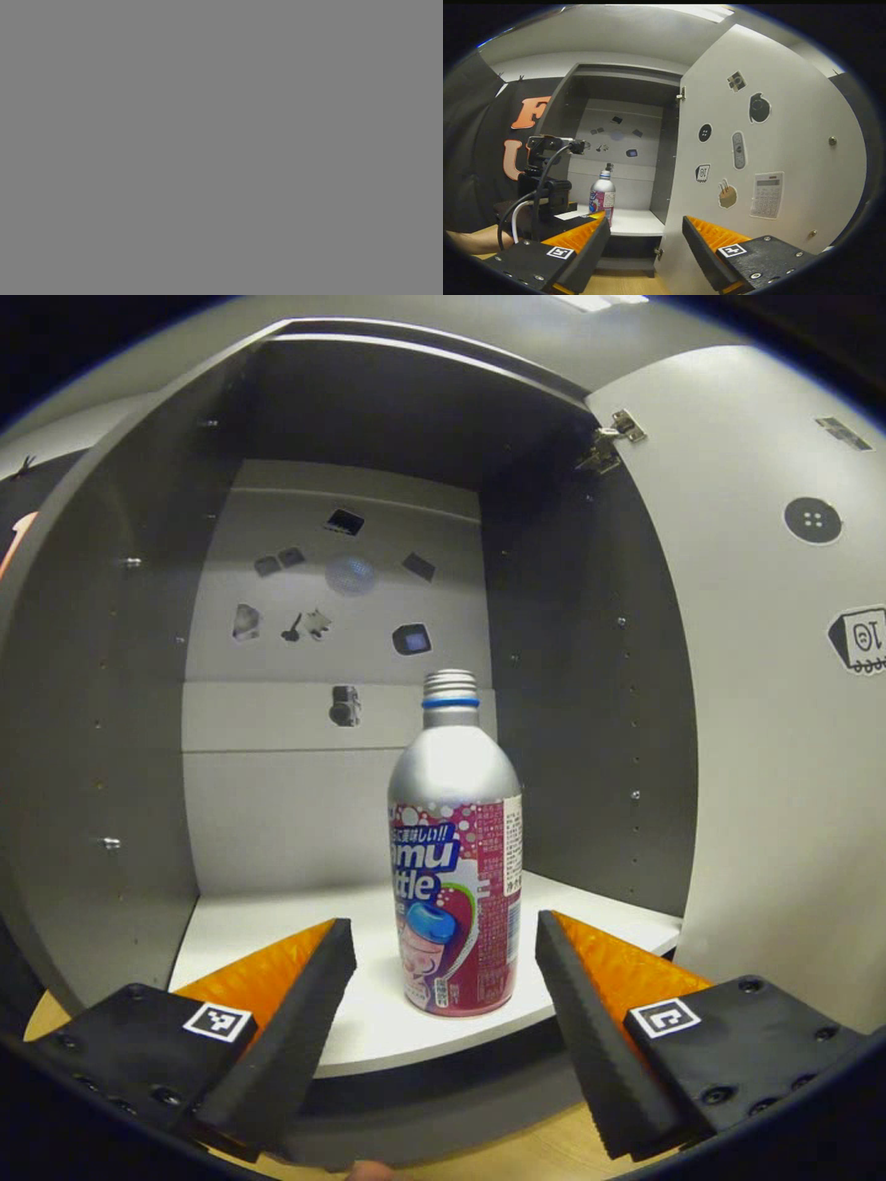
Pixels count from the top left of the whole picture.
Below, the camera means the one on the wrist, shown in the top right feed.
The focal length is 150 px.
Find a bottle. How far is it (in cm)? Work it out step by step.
Pixel: (602, 197)
Edges: (590, 191), (615, 194)
Size in the image = sqrt((615 - 590)**2 + (194 - 191)**2) = 25 px
Real size ~ 6.9 cm
Depth = focal length * real size / size in the image = 150 * 6.9 / 25 = 41.4 cm
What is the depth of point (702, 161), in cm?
28.0
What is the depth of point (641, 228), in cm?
39.7
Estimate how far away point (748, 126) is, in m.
0.16
